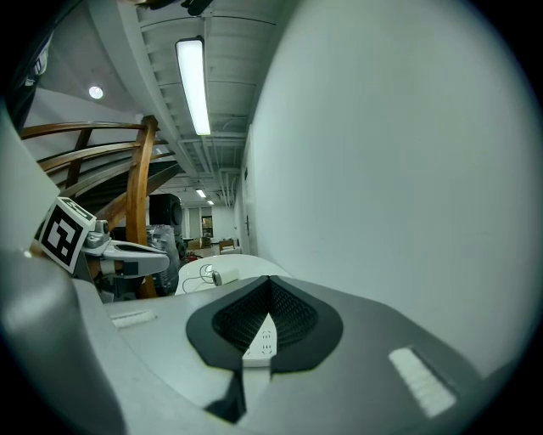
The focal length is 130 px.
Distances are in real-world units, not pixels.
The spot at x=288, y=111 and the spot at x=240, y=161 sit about 215 cm from each other.
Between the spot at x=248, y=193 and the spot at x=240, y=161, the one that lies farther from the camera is the spot at x=240, y=161.
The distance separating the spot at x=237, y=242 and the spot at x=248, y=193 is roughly 308 cm.
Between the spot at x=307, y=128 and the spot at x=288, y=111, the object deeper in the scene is the spot at x=288, y=111.
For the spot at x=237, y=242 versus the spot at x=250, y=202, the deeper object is the spot at x=237, y=242.
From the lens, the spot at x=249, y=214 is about 171 cm away.
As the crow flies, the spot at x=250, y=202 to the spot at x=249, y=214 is 25 cm.
